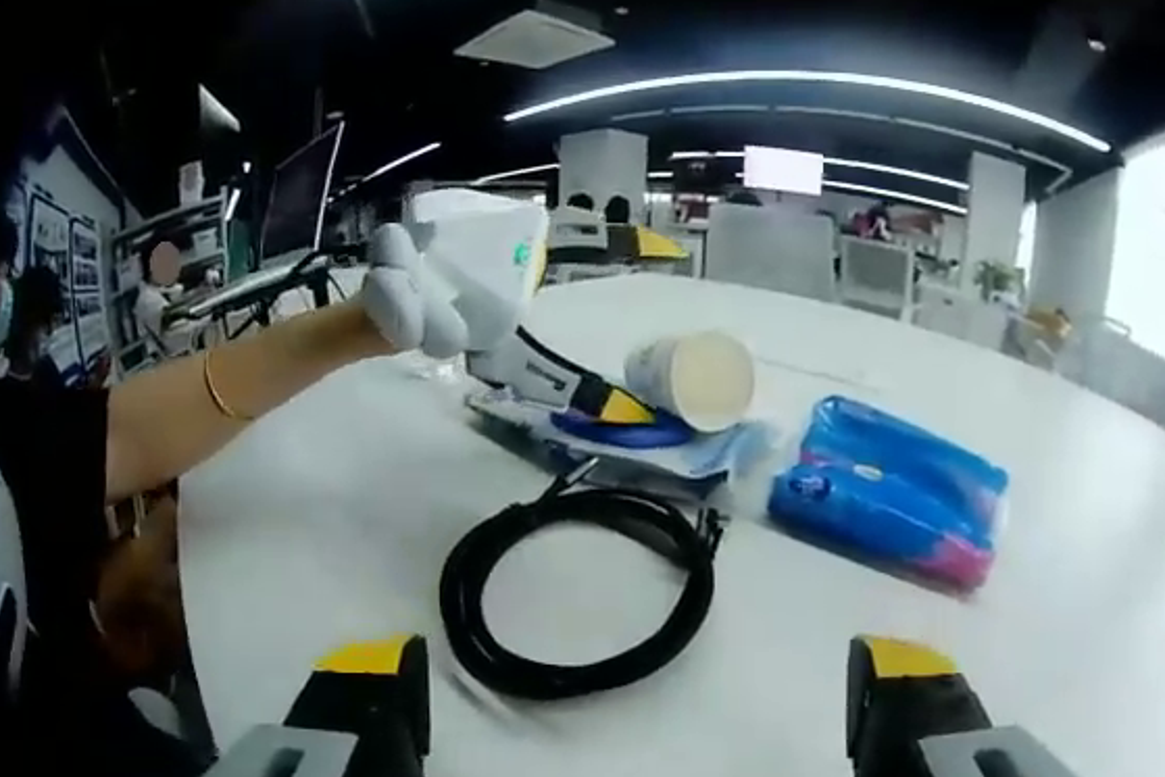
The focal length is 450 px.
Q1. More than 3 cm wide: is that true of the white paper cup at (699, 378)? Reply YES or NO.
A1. YES

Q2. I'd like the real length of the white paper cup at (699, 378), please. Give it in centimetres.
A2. around 9.3 cm

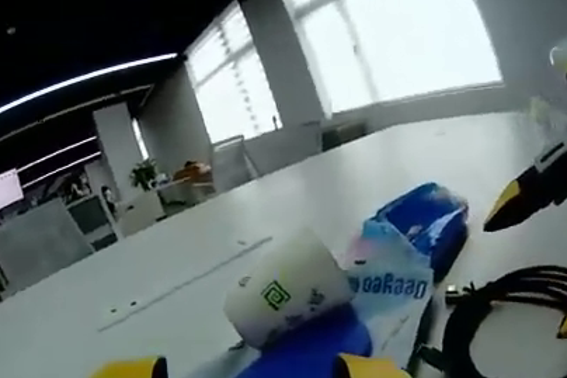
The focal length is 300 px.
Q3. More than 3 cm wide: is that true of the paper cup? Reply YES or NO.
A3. YES

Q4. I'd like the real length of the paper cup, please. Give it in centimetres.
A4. around 8.3 cm

